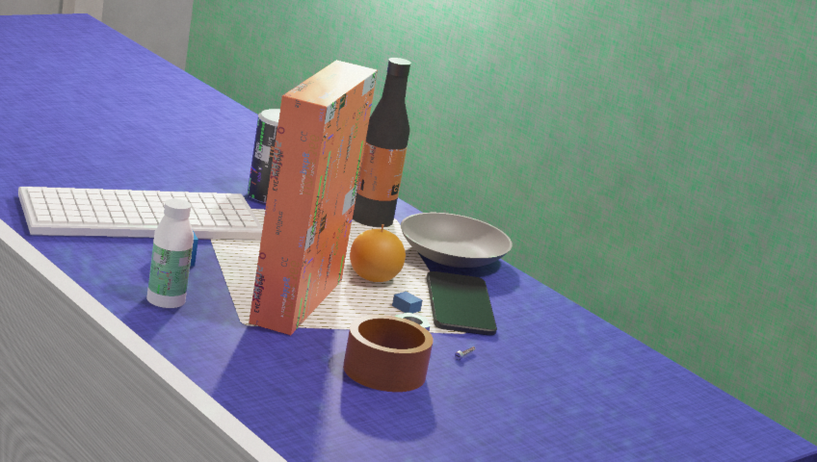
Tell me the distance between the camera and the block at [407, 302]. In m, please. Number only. 1.88
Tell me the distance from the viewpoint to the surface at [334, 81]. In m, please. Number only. 1.76
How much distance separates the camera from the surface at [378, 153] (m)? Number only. 2.09
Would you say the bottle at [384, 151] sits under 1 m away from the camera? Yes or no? no
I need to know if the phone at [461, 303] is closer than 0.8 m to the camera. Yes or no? no
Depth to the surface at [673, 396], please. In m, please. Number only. 1.80
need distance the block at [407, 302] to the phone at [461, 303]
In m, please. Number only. 0.08
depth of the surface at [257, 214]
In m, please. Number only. 2.10
